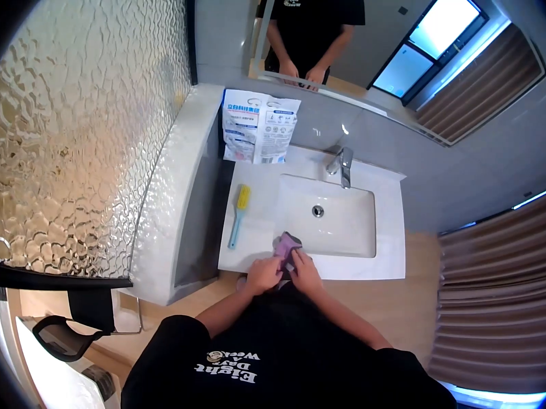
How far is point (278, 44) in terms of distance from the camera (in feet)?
2.743

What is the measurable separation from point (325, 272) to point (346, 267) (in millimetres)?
88

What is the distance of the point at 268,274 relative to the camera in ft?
1.998

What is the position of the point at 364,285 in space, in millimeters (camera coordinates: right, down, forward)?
(726, 654, 1491)

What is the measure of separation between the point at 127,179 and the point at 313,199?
2.542 ft

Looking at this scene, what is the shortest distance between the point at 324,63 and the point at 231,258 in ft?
3.323

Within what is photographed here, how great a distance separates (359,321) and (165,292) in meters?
0.427

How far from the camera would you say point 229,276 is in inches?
55.75

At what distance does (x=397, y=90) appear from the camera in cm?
228.6

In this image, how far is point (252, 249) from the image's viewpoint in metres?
0.707

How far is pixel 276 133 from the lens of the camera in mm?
659

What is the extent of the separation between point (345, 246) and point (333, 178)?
0.961 ft

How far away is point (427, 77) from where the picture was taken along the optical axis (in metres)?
1.759

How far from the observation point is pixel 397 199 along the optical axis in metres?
0.880

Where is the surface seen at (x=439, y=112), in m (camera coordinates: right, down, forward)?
(1.991, -1.129, 1.766)

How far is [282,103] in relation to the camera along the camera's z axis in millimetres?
596

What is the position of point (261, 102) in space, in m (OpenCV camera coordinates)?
(-0.037, -0.311, 0.587)

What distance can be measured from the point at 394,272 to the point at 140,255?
0.908 m
